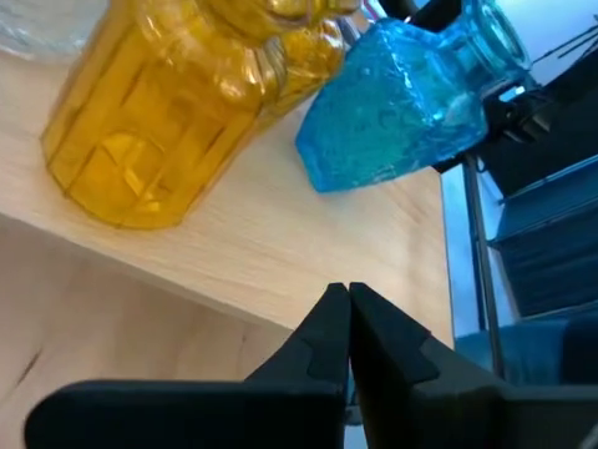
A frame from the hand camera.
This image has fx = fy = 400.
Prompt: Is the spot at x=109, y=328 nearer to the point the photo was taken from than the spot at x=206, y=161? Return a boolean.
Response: False

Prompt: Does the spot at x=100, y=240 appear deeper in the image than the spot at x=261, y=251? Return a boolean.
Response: False

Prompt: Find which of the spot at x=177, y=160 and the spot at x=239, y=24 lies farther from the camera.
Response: The spot at x=177, y=160.

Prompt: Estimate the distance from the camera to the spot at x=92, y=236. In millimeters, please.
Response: About 160 millimetres.

